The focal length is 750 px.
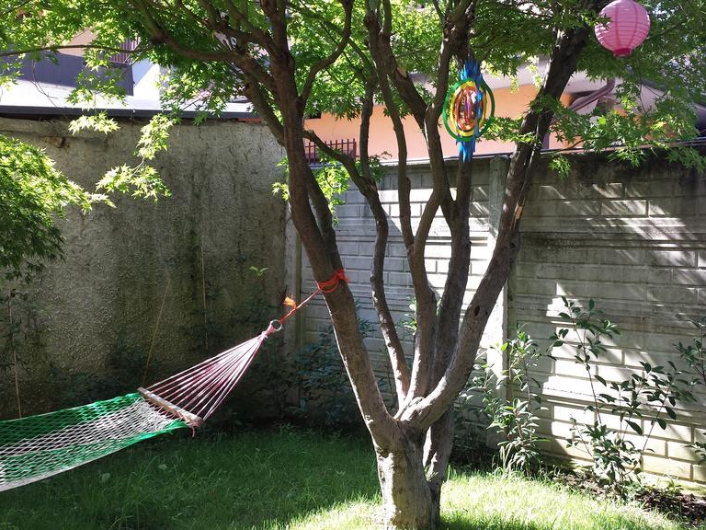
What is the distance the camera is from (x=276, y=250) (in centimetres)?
588

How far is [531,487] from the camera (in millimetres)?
3913

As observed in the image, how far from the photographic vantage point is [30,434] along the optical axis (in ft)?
11.4

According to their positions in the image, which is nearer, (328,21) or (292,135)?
(292,135)

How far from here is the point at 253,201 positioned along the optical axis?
577 centimetres

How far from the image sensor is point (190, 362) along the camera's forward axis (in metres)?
5.41

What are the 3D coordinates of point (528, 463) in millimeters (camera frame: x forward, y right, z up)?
(4092, 965, -1091)

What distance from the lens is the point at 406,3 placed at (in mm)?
3925

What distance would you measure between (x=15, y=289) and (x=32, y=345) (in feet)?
1.22

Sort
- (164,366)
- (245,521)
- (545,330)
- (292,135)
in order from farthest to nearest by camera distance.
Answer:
1. (164,366)
2. (545,330)
3. (245,521)
4. (292,135)

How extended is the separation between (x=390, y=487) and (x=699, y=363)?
67.9 inches

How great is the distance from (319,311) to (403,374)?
2.29 m

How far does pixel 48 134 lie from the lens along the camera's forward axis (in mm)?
4684

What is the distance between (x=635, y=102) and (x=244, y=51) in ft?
6.79

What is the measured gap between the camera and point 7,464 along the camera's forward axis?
3098mm

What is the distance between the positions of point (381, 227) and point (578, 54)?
3.91 feet

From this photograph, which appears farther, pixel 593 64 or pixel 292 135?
pixel 593 64

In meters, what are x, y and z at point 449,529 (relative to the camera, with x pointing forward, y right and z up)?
(3.20, 0.42, -1.13)

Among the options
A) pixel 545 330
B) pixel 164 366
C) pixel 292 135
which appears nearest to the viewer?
pixel 292 135

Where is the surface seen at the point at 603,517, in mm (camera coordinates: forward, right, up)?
(3429, 1161, -1170)

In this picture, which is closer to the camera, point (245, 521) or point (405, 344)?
point (245, 521)

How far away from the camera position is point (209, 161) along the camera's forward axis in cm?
555

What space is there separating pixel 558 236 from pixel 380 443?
1885 millimetres
